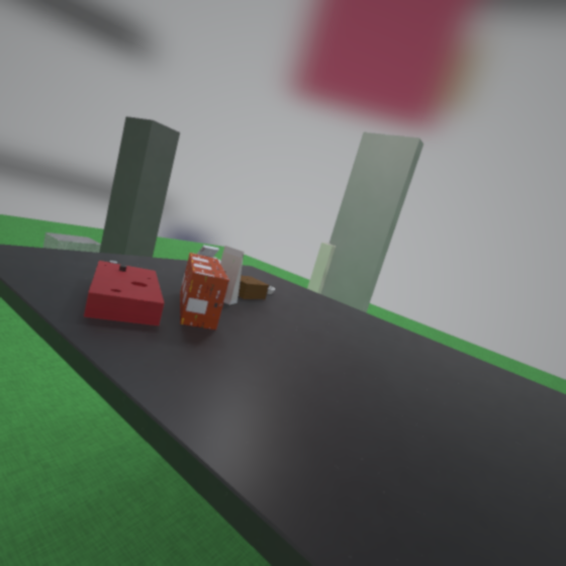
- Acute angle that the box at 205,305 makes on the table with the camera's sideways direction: 73°
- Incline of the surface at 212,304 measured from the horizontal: 90°
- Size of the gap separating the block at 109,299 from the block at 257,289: 21.6cm
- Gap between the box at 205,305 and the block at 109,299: 3.5cm
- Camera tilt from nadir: 80°
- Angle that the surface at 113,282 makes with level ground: 0°
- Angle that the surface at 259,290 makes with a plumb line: 1°
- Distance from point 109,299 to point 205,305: 14.7cm
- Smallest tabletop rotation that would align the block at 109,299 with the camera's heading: 27°
